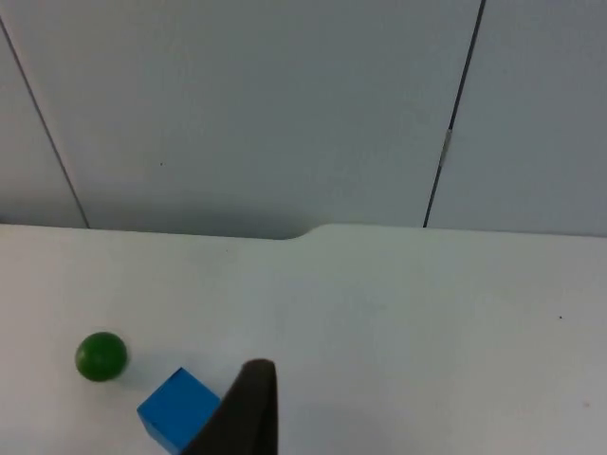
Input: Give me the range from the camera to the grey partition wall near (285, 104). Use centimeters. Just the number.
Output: 54.3
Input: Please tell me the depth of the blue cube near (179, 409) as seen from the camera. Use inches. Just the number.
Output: 18.5
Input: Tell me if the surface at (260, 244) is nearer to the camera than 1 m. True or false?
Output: true
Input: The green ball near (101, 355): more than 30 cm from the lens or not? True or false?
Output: true
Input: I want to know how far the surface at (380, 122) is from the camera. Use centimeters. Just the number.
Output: 55.1
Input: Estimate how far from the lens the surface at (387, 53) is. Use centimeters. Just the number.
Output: 48.8
